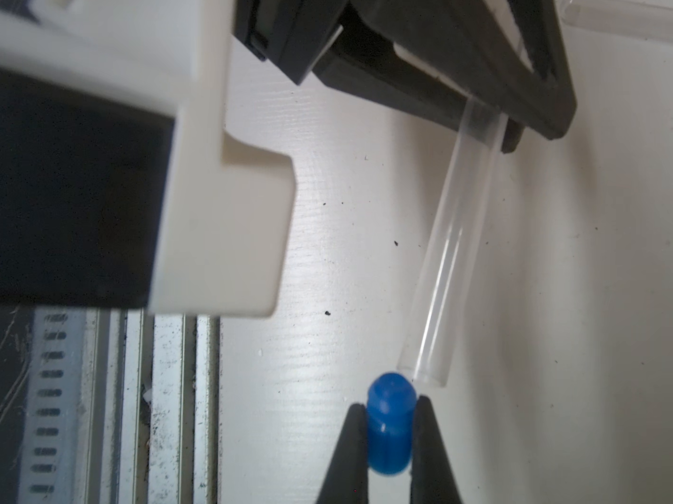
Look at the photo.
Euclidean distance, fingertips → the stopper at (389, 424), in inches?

The gap is 0.4 inches.

